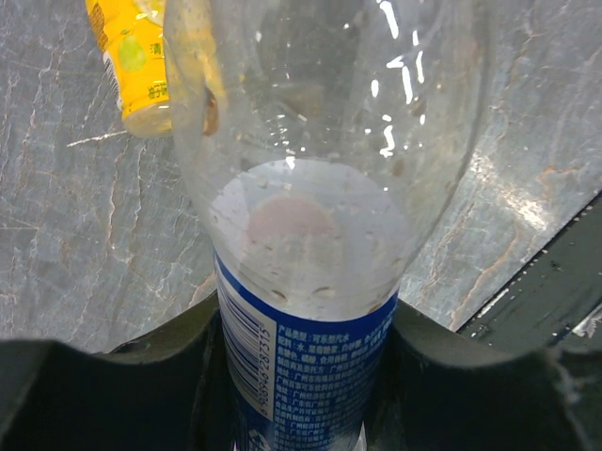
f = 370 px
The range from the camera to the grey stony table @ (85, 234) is 12 in.
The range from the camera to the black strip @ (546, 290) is 11 in.
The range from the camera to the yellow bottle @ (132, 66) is 8 in.
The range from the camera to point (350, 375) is 3 in.
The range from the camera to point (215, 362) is 3 in.
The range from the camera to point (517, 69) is 10 in.
